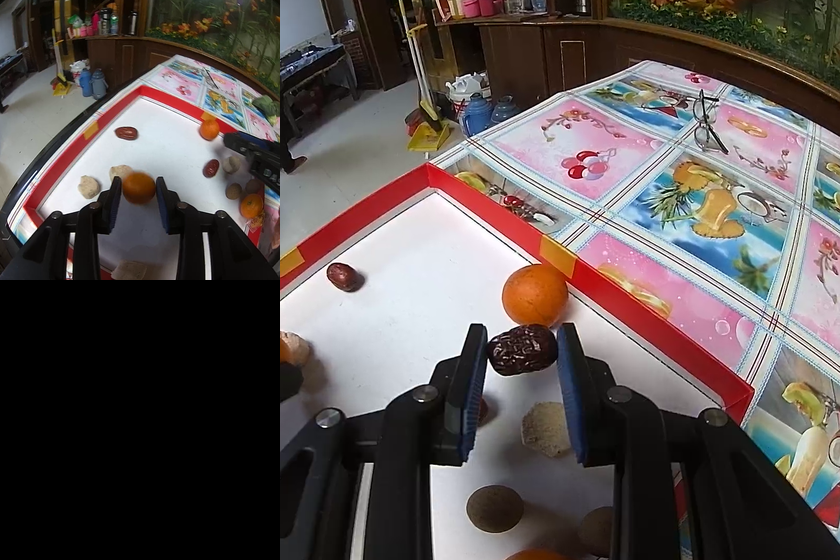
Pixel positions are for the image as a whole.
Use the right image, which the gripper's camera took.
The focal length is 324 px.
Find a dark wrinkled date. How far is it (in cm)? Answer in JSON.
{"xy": [524, 350], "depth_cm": 11.0}
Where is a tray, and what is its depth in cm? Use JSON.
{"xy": [654, 327], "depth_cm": 13.4}
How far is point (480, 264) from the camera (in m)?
0.189
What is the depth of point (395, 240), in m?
0.210
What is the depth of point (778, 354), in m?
0.129
